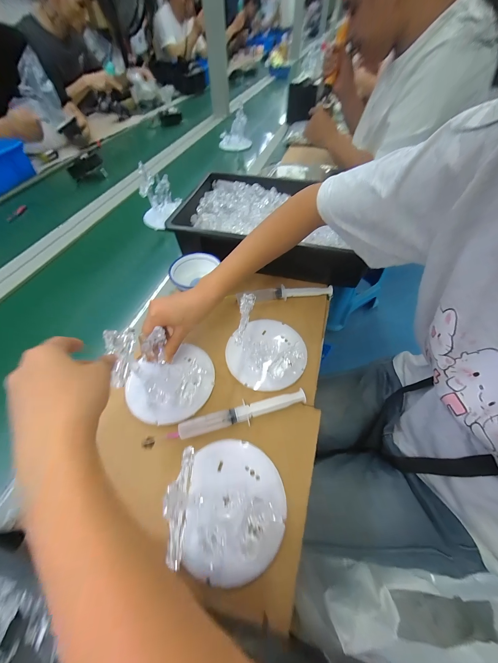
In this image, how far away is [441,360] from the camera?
280mm

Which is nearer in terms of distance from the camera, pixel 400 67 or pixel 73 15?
pixel 400 67

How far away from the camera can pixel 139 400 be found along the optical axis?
318 millimetres

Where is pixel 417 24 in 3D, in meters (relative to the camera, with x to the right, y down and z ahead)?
(0.410, -0.748, 0.577)

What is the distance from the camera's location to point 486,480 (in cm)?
30.9

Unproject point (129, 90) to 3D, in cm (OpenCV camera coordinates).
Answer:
(-82.4, -167.1, 164.0)

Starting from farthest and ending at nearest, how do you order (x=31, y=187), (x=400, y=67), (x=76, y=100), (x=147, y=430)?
(x=76, y=100) → (x=31, y=187) → (x=400, y=67) → (x=147, y=430)

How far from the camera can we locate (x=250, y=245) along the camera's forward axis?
35.4 centimetres

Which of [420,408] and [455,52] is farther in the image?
[455,52]

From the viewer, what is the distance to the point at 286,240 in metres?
0.362

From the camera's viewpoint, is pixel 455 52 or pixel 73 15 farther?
pixel 73 15

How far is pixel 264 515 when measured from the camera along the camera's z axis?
0.263 metres

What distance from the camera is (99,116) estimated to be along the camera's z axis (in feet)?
4.452

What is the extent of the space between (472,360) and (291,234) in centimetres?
27.1

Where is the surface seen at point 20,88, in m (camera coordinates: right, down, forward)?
(-0.927, -0.986, 0.962)

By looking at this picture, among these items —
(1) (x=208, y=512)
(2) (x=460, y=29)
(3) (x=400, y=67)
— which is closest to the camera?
(1) (x=208, y=512)

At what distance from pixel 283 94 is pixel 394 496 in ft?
8.198

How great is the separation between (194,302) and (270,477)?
0.811 ft

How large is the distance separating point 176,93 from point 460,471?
8.247 feet

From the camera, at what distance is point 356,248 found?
1.180 ft

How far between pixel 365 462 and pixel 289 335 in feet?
0.853

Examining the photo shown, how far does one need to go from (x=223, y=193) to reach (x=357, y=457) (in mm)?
658

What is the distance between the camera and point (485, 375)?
0.251 metres
